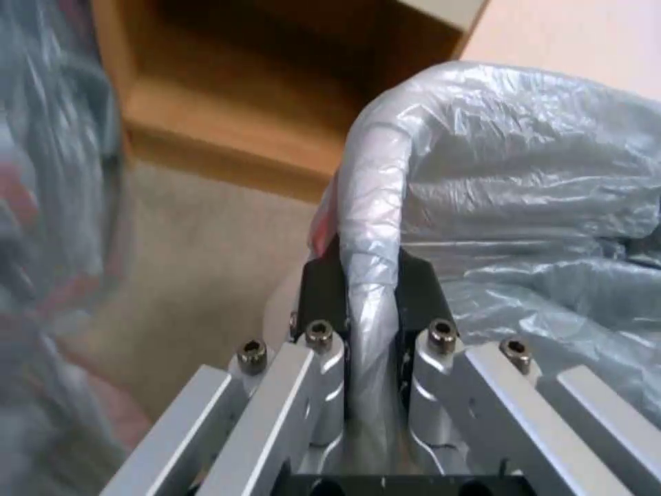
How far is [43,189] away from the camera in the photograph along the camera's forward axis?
30.9 centimetres

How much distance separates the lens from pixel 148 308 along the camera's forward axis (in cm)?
40.4

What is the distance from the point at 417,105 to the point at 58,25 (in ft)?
1.409

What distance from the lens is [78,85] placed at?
1.190 feet

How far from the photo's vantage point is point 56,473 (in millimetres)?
269

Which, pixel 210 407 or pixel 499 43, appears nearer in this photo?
pixel 210 407

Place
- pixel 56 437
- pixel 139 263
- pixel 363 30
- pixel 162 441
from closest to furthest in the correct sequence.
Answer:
pixel 162 441 < pixel 56 437 < pixel 139 263 < pixel 363 30

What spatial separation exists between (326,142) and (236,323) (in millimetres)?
250

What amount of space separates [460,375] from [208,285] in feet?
1.336

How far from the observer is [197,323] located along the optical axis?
416mm

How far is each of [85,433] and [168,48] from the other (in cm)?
41.2

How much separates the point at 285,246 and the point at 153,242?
0.177 meters

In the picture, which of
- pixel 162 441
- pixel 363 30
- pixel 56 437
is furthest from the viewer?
pixel 363 30

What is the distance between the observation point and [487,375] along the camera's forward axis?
2.90 inches

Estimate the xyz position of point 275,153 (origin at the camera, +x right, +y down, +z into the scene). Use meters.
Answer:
(-0.080, -0.104, 0.489)

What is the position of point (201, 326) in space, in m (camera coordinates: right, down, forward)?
(-0.159, 0.072, 0.415)

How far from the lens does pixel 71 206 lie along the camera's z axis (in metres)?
0.343

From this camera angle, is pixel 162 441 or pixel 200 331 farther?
pixel 200 331

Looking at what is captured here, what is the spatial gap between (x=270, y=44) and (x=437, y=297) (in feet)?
1.938

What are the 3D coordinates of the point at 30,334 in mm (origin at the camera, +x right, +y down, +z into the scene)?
(-269, 58, 300)

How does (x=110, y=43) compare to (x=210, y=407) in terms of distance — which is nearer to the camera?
(x=210, y=407)

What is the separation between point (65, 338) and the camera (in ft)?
1.129

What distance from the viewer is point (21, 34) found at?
0.328 m
